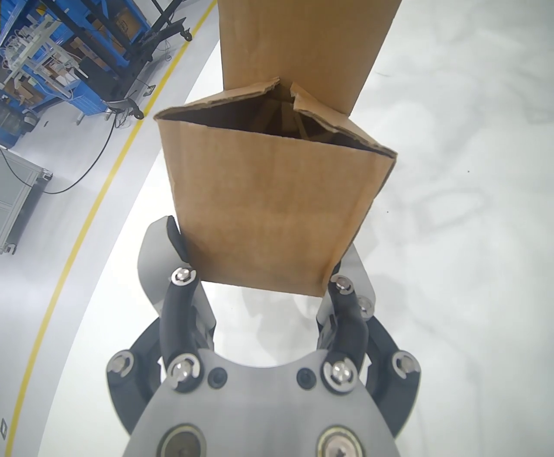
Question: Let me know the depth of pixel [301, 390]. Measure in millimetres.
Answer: 57 millimetres

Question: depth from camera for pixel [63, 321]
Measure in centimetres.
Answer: 126.7 centimetres

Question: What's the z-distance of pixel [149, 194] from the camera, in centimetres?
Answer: 27.8 centimetres

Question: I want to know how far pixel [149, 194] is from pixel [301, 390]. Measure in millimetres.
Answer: 293 millimetres

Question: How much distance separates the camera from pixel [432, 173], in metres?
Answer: 0.171 metres

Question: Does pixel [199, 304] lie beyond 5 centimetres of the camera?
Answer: yep

